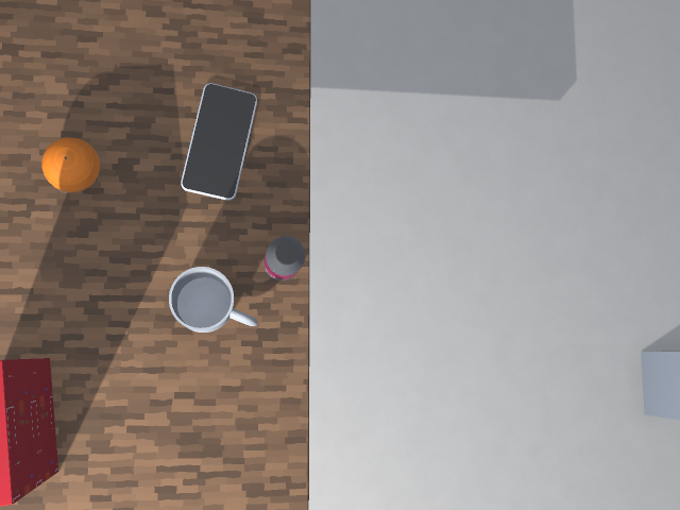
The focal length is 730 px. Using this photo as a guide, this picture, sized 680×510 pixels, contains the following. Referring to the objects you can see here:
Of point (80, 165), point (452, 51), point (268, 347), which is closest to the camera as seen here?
point (80, 165)

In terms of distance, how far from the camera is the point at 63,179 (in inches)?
36.39

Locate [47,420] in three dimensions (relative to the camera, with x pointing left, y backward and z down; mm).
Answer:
(364, -901, 205)

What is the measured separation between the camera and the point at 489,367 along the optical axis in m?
1.946

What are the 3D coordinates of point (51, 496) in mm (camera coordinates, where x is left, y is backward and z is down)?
(369, -927, 309)

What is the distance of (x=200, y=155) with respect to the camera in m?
1.005

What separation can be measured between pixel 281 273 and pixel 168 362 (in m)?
0.199

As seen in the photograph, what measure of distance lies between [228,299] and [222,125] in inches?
9.54

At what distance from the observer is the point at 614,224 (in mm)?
2056

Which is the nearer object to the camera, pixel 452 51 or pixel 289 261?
pixel 289 261

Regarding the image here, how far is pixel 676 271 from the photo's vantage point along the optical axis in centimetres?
206.6

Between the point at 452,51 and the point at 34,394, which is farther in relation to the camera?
the point at 452,51

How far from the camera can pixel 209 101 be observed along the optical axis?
3.335ft

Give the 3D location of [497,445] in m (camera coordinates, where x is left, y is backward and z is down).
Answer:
(-0.418, -1.922, 0.505)

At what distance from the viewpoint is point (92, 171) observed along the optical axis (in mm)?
941

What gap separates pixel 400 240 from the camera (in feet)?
6.413

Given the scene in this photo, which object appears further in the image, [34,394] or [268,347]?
[268,347]

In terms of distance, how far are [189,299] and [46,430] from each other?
0.240m

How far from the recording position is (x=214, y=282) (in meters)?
0.989

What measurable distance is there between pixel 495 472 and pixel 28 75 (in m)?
1.488

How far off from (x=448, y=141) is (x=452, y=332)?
1.722ft

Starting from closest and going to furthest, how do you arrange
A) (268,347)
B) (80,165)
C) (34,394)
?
(34,394) → (80,165) → (268,347)

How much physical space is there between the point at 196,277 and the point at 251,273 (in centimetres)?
7.6
